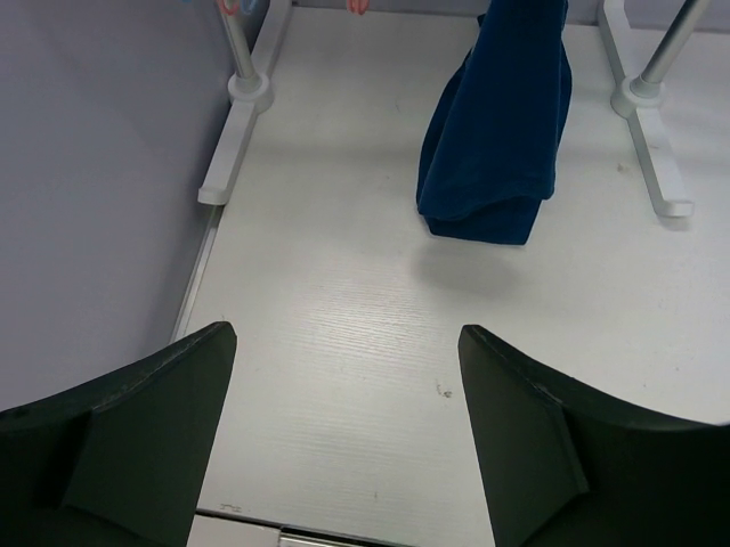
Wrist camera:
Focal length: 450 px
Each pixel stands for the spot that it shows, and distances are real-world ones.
As the crow flies, the point at (237, 527) to the point at (284, 303) is twenty-two centimetres.
The vector from the point at (443, 319) to the point at (683, 150) has a length of thirty-eight centimetres.
The point at (403, 221) is at a depth of fifty-three centimetres.
